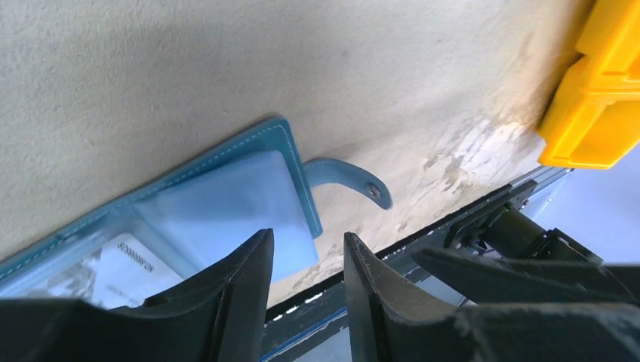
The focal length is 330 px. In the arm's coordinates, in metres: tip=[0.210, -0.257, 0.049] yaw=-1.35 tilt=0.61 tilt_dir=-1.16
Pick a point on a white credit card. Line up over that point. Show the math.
White credit card: pixel (121, 274)
Going straight down, the gripper lands at: (284, 209)
Gap right in the image ≈ -0.075 m
Gap up in the image ≈ -0.007 m
Image right, in the arm's axes = (cos(yaw), sin(yaw)) = (cos(-1.35), sin(-1.35)) = (0.219, -0.976)
Image up, in the arm's axes = (-sin(yaw), cos(yaw)) = (0.976, 0.219)
Move = gap right · image right + gap up · image up = -0.075 · (0.219, -0.976) + (-0.007) · (0.976, 0.219) = (-0.023, 0.072) m
Goal = tip + move = (0.210, -0.257) + (-0.023, 0.072) = (0.187, -0.185) m
Distance to move = √((-0.023)² + 0.072²) = 0.076 m
Lined up to begin with (within 0.02 m)? 0.076 ≥ 0.02, so no
